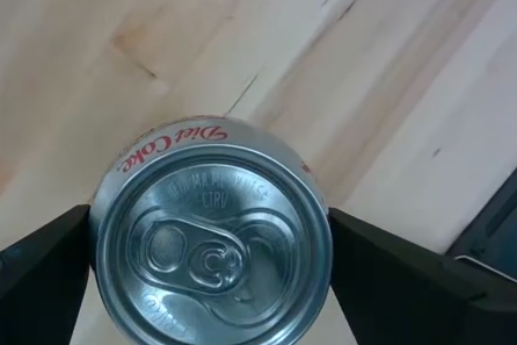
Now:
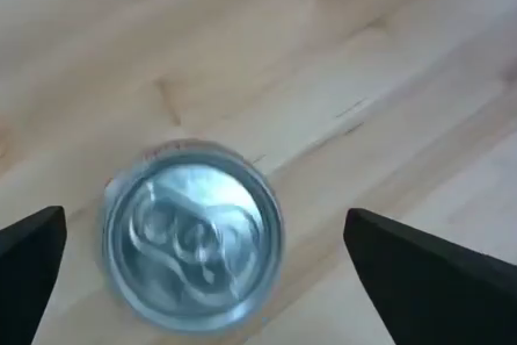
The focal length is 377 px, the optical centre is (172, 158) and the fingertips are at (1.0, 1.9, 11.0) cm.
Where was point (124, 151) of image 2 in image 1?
[111, 129]
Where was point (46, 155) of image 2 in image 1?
[33, 160]
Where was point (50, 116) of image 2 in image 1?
[20, 120]
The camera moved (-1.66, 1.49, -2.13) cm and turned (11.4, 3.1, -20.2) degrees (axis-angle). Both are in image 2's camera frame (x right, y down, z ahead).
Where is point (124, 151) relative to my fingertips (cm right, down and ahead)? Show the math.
Match in image 1: (111, 129)
Lens distortion: small
Corrected for the turn = (111, 129) rotated by (-11.4, -3.1, 20.2) degrees = (91, 180)
Disparity in x = 91 − 124 = -33 px
Pixels from centre = 91 − 172 = -81 px
Depth = (focal length × move right − pixels from centre × move ahead) / disparity = (377 × (-1.66) − (-81) × (-2.13)) / (-33) = (-625.82 − 172.53) / (-33) = -798.35 / (-33) = 24.2 cm
Right of the camera = (x − centre x) × depth / focal length = (124 − 172) × 24.2 / 377 = -3.1 cm
Down from the camera = (y − centre y) × depth / focal length = (151 − 158) × 24.2 / 377 = -0.4 cm
From the fingertips = (right, down, depth) − fingertips = (-3.1, -0.4, 24.2) − (1.0, 1.9, 11.0) = (-4.1, -2.3, 13.2) cm
Would the fingertips close on that exact spot? no
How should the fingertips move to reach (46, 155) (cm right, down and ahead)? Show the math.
Match in image 1: (33, 160)
Lens distortion: small
Corrected for the turn = (33, 160) rotated by (-11.4, -3.1, 20.2) degrees = (3, 182)
Disparity in x = 3 − 46 = -43 px
Pixels from centre = 3 − 172 = -169 px
Depth = (focal length × move right − pixels from centre × move ahead) / disparity = (377 × (-1.66) − (-169) × (-2.13)) / (-43) = (-625.82 − 359.97) / (-43) = -985.79 / (-43) = 22.9 cm
Right of the camera = (x − centre x) × depth / focal length = (46 − 172) × 22.9 / 377 = -7.7 cm
Down from the camera = (y − centre y) × depth / focal length = (155 − 158) × 22.9 / 377 = -0.2 cm
From the fingertips = (right, down, depth) − fingertips = (-7.7, -0.2, 22.9) − (1.0, 1.9, 11.0) = (-8.7, -2.1, 11.9) cm
Would the fingertips close on that exact spot? no
